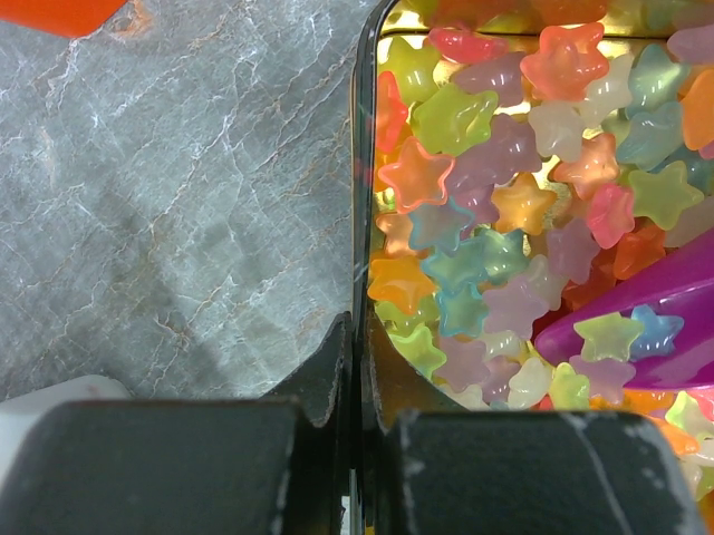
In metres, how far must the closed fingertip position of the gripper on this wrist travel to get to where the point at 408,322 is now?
0.019

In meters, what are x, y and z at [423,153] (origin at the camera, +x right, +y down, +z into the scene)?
(0.020, -0.038, 0.142)

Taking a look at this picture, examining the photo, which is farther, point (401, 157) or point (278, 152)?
point (278, 152)

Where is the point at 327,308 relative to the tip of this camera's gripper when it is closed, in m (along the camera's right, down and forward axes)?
(-0.015, -0.001, 0.052)

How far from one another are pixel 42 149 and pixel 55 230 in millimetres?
39

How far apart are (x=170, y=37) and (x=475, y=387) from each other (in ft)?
0.610

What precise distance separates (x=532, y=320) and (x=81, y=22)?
0.696 feet

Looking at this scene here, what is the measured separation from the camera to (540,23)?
137 mm

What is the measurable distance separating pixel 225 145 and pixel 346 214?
60mm

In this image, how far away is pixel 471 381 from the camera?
0.161 m

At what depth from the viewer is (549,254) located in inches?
6.02

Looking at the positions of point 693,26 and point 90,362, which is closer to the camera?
point 693,26

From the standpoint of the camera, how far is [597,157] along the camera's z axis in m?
0.145

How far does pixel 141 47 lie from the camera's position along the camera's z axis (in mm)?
182

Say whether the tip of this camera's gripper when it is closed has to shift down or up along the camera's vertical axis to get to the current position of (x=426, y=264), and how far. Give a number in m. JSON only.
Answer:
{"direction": "up", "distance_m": 0.020}

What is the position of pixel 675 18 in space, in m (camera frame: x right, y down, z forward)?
(0.097, -0.078, 0.134)

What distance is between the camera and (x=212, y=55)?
0.178 m

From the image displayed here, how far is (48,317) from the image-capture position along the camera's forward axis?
0.231 m

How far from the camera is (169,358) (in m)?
0.225

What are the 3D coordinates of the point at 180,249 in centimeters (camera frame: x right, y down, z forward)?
(-8.6, -0.9, 20.6)

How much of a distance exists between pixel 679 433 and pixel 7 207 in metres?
0.317

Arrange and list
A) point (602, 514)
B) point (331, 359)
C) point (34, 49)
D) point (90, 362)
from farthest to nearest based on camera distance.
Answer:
point (90, 362) > point (34, 49) > point (331, 359) > point (602, 514)

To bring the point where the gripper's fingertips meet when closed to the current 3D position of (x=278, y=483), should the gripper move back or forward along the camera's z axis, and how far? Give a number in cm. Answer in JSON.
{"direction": "back", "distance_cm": 11.7}

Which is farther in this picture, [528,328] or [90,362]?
[90,362]

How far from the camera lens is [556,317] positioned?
0.159 metres

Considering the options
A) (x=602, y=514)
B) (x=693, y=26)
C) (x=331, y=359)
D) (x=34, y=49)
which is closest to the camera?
(x=602, y=514)

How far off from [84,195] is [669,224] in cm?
24.7
